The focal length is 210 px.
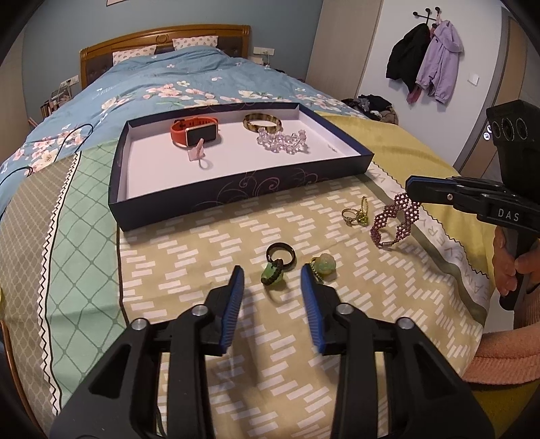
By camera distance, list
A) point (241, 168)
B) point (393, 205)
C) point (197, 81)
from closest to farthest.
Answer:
point (393, 205) < point (241, 168) < point (197, 81)

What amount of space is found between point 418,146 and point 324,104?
52.1 centimetres

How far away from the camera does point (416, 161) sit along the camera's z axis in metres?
0.352

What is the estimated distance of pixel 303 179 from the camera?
0.212 meters

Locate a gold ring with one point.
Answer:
(354, 214)

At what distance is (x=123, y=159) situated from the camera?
186mm

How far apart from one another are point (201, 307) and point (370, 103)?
74.53 inches

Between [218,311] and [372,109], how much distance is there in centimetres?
185.8

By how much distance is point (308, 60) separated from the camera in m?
2.123

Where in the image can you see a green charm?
(280,257)

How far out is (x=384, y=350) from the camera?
62mm

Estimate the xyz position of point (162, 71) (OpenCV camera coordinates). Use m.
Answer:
(-0.678, -0.904, 0.915)

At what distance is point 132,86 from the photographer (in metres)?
0.589

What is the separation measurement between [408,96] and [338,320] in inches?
74.97

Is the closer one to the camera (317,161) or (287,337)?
(287,337)

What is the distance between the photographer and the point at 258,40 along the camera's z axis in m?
1.712

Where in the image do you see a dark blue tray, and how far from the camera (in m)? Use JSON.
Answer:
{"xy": [236, 192], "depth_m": 0.180}

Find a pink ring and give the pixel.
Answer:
(199, 155)

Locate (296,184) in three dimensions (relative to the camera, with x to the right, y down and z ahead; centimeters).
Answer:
(2.5, -3.4, 21.3)

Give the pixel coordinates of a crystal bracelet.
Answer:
(281, 140)

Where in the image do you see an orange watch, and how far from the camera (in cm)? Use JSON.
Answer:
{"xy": [194, 133], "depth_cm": 22.9}

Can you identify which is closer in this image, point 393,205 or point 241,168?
point 393,205

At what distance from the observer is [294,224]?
7.18 inches
